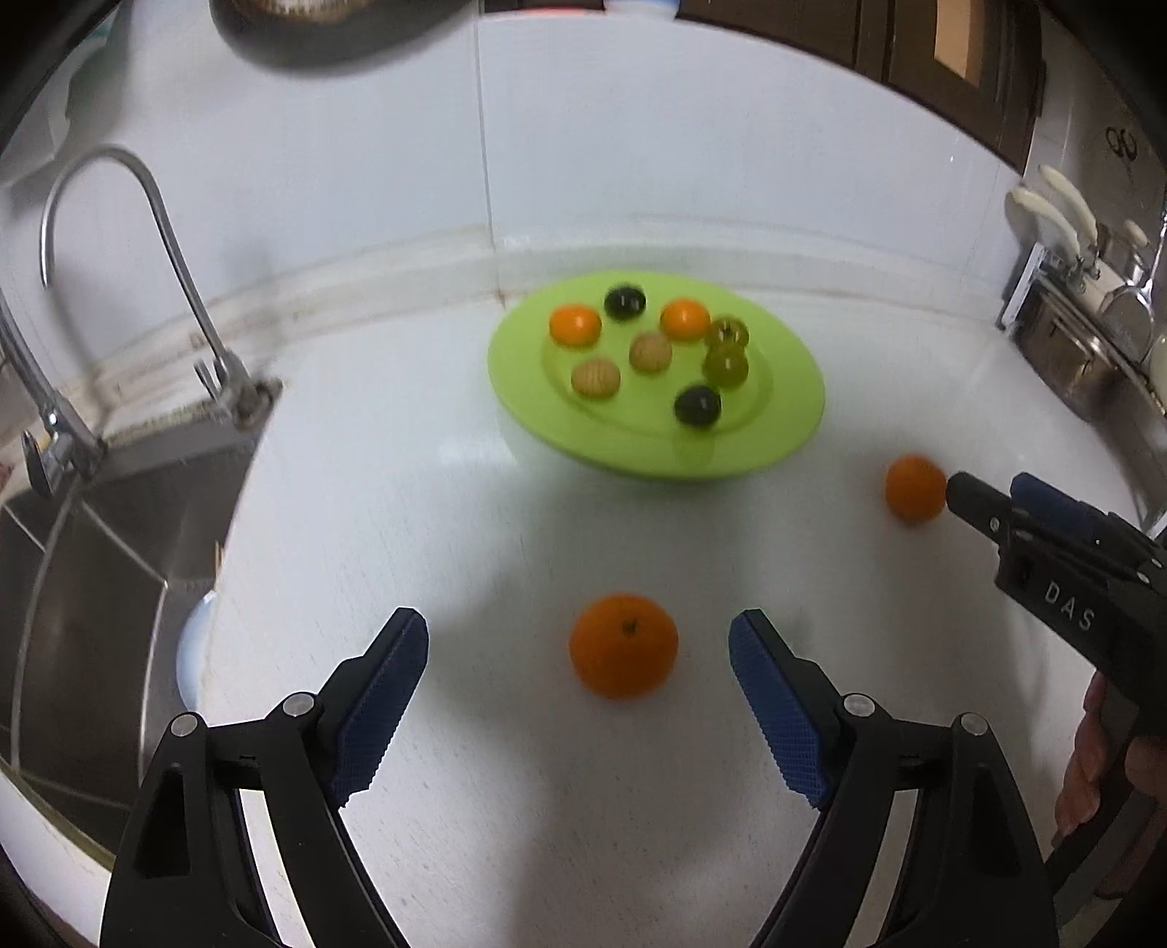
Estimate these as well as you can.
Query: Tell me the distance between the green plate at (796, 431) and the white desk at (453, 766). No need to be exact. Spell it out.
Result: nine inches
Query: What's the depth to the green plate? No need to be exact. Spell it out.
Result: nine inches
Query: Tell me if the orange would slide into a 0.8 inches opening without touching the sides.
Result: no
